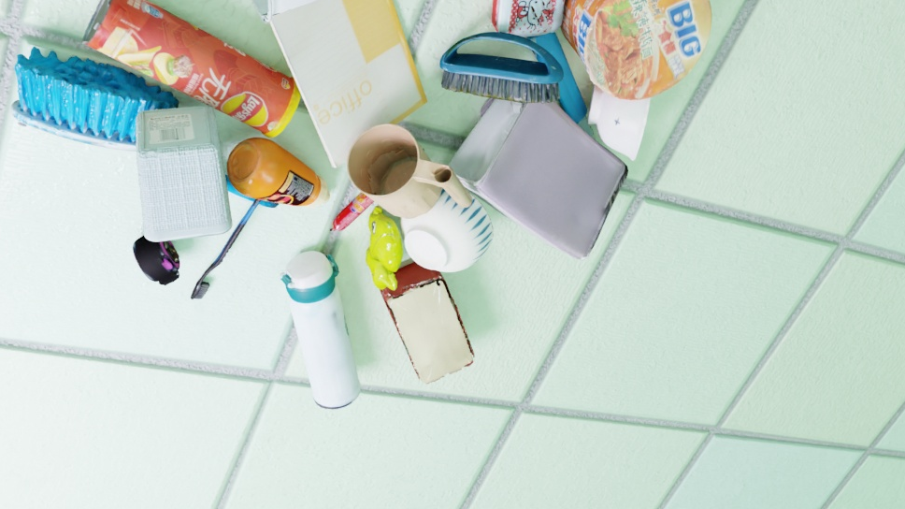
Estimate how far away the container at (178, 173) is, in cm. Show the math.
Edge pixels: (183, 107), (183, 239)
True span across the view ≈ 13.6 cm
Span in pixels = 239 - 107 = 132 px
Focal length ≈ 860 px
Depth = focal length * true span / span in pixels = 860 * 13.6 / 132 = 88.6 cm
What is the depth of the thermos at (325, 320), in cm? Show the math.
Edge pixels: (304, 251), (343, 407)
True span across the view ≈ 20.8 cm
Span in pixels = sqrt((343 - 304)^2 + (407 - 251)^2) = 161 px
Depth = focal length * true span / span in pixels = 860 * 20.8 / 161 = 111.1 cm
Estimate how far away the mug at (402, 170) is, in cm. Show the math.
Edge pixels: (373, 127), (467, 207)
True span across the view ≈ 14.0 cm
Span in pixels = sqrt((467 - 373)^2 + (207 - 127)^2) = 123 px
Depth = focal length * true span / span in pixels = 860 * 14.0 / 123 = 97.9 cm
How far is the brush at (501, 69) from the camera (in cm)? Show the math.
Edge pixels: (441, 57), (563, 75)
True span across the view ≈ 13.8 cm
Span in pixels = sqrt((563 - 441)^2 + (75 - 57)^2) = 123 px
Depth = focal length * true span / span in pixels = 860 * 13.8 / 123 = 96.5 cm
